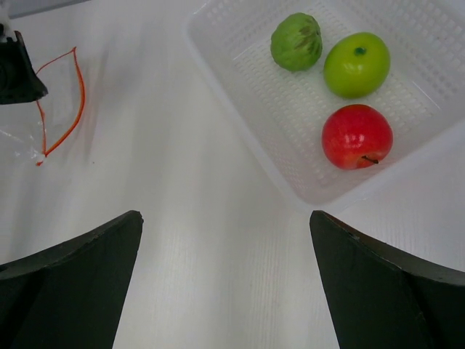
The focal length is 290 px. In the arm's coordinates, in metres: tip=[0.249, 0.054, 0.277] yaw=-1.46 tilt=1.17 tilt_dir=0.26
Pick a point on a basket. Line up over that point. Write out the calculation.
Basket: pixel (280, 108)
Where the gripper would land: (289, 240)
Gap right in the image ~ -0.004 m
Gap up in the image ~ 0.197 m
Image right, in the arm's axes = (cos(yaw), sin(yaw)) = (cos(-1.46), sin(-1.46)) = (0.111, -0.994)
Image up, in the arm's axes = (-sin(yaw), cos(yaw)) = (0.994, 0.111)
Move = gap right * image right + gap up * image up = -0.004 * (0.111, -0.994) + 0.197 * (0.994, 0.111) = (0.195, 0.026) m
Target = tip + move = (0.249, 0.054) + (0.195, 0.026) = (0.444, 0.080) m
Distance to move = sqrt(0.195**2 + 0.026**2) = 0.197 m
Lined up to begin with (within 0.02 m)? 0.197 >= 0.02, so no
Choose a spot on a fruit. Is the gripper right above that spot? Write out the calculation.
Fruit: pixel (357, 65)
Where the gripper would land: (289, 240)
Gap right in the image ~ 0.101 m
Gap up in the image ~ 0.201 m
Image right, in the arm's axes = (cos(yaw), sin(yaw)) = (cos(-1.46), sin(-1.46)) = (0.111, -0.994)
Image up, in the arm's axes = (-sin(yaw), cos(yaw)) = (0.994, 0.111)
Move = gap right * image right + gap up * image up = 0.101 * (0.111, -0.994) + 0.201 * (0.994, 0.111) = (0.211, -0.078) m
Target = tip + move = (0.249, 0.054) + (0.211, -0.078) = (0.460, -0.024) m
Distance to move = sqrt(0.211**2 + (-0.078)**2) = 0.225 m
Lined up (within 0.02 m)? 0.225 >= 0.02, so no
